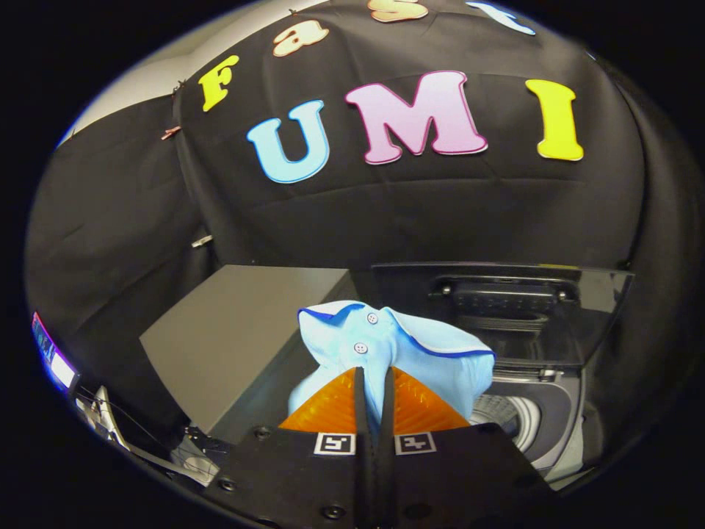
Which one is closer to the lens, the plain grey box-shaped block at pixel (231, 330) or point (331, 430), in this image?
point (331, 430)
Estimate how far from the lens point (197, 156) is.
33.2 inches
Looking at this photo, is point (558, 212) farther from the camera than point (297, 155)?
nope
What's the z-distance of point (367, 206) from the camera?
30.4 inches
